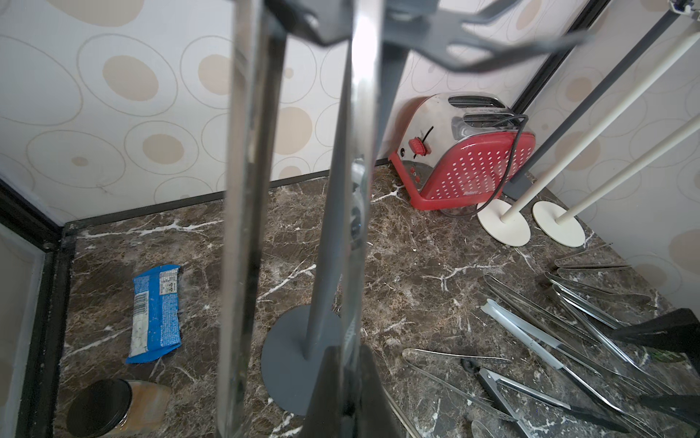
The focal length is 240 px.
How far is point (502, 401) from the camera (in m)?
0.37
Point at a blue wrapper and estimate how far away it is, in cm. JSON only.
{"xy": [154, 324], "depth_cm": 34.6}
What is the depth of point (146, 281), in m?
0.38
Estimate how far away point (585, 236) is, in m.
0.65
